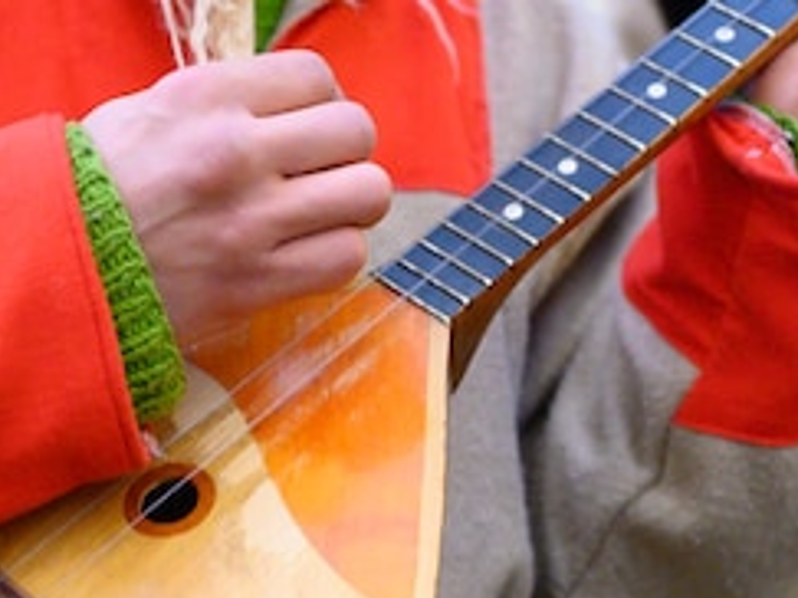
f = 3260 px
**Say whether the green knitted cuff located at column 126, row 287 is located less than 0.69 m from the camera that shot this.**
no

**Depth of the spot at column 1, row 412 from the viewer? [m]**
The depth is 1.25 m.

**Estimate the distance that separates the green knitted cuff located at column 126, row 287 and the spot at column 1, row 412. [m]**
It comes to 0.07 m.

**If I'm looking through this camera, how far away is the spot at column 687, row 418? [m]**
1.51 m.

